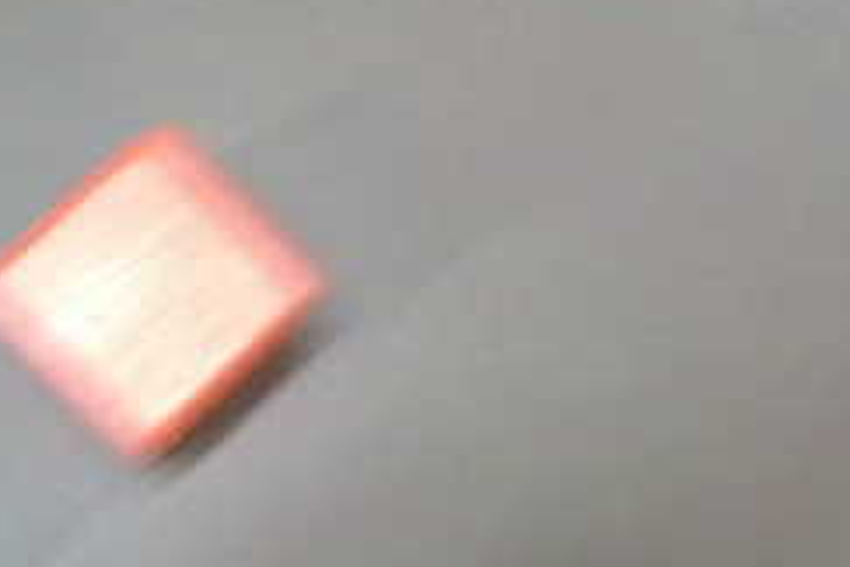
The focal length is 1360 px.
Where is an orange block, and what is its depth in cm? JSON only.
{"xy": [148, 295], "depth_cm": 28.1}
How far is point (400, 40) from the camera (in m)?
0.35
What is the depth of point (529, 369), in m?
0.35
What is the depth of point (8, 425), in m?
0.32
